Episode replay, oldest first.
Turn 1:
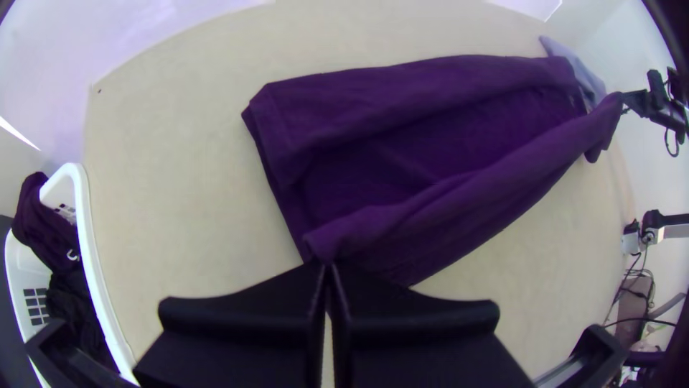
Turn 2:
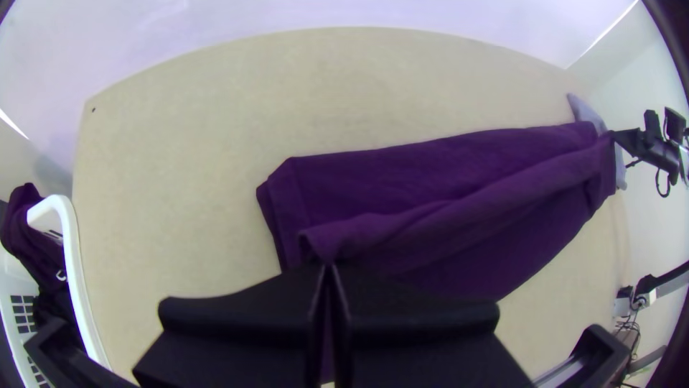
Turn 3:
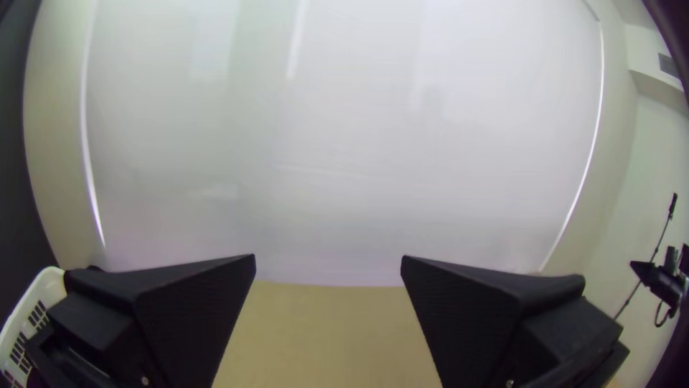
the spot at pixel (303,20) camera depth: 17 inches
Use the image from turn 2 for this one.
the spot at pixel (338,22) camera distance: 14 inches
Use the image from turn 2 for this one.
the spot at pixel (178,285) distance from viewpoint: 6 inches
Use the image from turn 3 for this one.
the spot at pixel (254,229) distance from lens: 24 inches
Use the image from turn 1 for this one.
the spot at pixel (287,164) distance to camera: 7 inches
